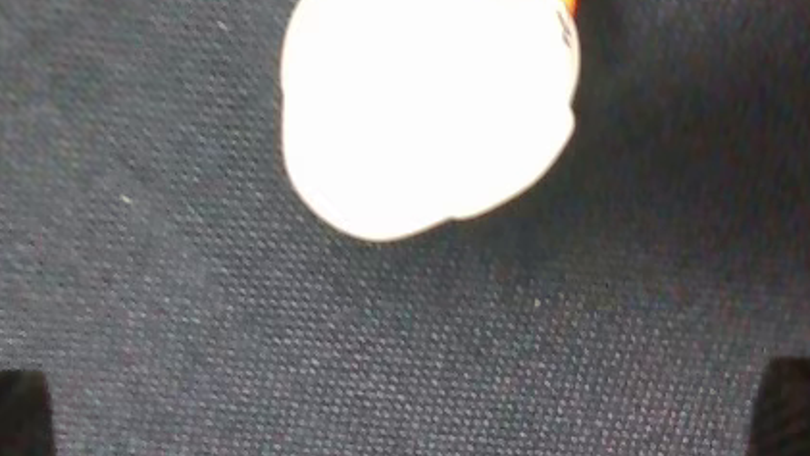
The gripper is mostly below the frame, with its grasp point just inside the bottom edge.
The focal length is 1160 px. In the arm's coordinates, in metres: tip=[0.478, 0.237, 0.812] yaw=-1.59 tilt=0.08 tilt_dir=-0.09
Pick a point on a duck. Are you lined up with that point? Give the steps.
Duck: at (428, 79)
Spot straight below the gripper: (379, 236)
Gap right in the picture ≈ 0.006 m
Gap up in the picture ≈ 0.028 m
Picture right, in the arm's axes = (cos(yaw), sin(yaw)) = (cos(-1.59), sin(-1.59)) = (-0.019, -1.000)
Picture up, in the arm's axes = (-sin(yaw), cos(yaw)) = (1.000, -0.019)
Move = gap right × picture right + gap up × picture up = 0.006 × (-0.019, -1.000) + 0.028 × (1.000, -0.019) = (0.028, -0.007) m
New position = tip + move = (0.478, 0.237) + (0.028, -0.007) = (0.506, 0.230) m
Length of the move = √(0.028² + (-0.007)²) = 0.029 m
Lined up (within 0.02 m)? 0.029 ≥ 0.02, so no
